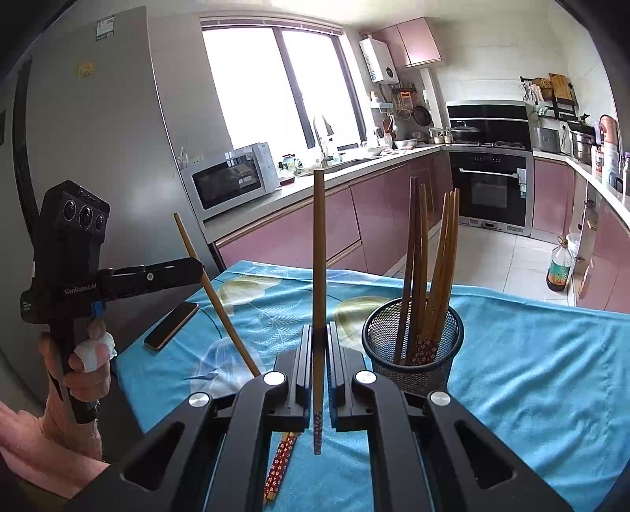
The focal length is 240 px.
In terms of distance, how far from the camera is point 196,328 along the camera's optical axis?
0.442 meters

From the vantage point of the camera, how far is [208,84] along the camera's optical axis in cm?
103.0

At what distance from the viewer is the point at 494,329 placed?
256 millimetres

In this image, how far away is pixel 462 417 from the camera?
0.056m

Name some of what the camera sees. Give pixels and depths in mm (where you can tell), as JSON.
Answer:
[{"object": "black mesh holder", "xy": [416, 379]}, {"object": "microwave", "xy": [232, 179], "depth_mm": 954}, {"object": "blue floral tablecloth", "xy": [532, 354]}, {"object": "phone", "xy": [173, 325], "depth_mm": 460}]

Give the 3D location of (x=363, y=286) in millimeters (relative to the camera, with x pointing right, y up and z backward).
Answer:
(82, -24, -416)

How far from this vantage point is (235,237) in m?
0.844

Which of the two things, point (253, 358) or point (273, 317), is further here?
point (273, 317)

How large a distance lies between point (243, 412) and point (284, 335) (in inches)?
12.38

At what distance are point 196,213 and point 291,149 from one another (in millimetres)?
1082

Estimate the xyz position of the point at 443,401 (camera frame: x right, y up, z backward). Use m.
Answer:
(0.042, -0.043, -0.064)

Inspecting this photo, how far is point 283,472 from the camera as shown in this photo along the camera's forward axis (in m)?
0.179

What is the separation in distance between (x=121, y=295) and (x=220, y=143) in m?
1.426

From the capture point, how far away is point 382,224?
1436 millimetres

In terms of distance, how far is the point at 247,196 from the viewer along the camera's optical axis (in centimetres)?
101.3

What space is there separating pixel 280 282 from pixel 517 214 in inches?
88.07

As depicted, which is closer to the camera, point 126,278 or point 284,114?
point 126,278

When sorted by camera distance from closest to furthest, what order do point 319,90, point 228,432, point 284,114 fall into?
point 228,432, point 284,114, point 319,90
